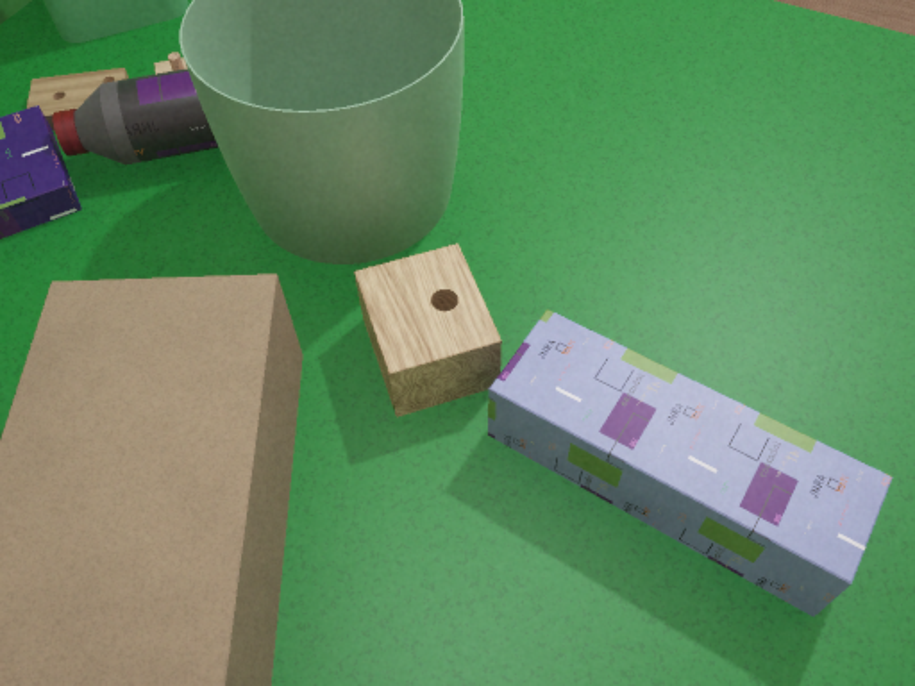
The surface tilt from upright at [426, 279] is 90 deg.
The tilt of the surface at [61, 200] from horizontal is 90 deg.
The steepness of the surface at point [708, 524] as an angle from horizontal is 90 deg.
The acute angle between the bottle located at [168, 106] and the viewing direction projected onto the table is 77 deg.
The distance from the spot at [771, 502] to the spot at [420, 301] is 20.4 centimeters.
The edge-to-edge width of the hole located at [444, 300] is 1.6 centimeters.
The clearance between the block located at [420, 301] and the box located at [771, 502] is 1.1 centimeters.
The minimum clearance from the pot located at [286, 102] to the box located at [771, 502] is 11.2 centimeters.
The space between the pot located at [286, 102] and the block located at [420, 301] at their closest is 3.6 centimeters.
